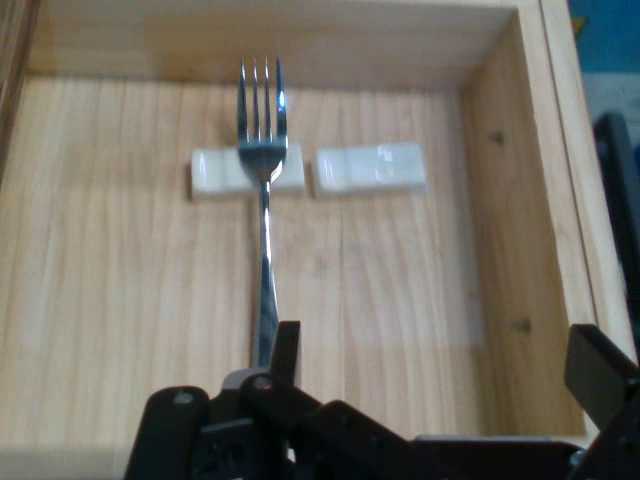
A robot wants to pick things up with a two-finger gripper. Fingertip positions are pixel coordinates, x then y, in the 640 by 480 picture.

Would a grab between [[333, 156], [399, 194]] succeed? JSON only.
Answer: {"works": false, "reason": "too_narrow"}

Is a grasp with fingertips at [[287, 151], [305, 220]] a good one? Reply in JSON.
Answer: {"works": false, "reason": "misses"}

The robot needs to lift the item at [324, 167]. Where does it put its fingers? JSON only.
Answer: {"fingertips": [[361, 142], [372, 210]]}

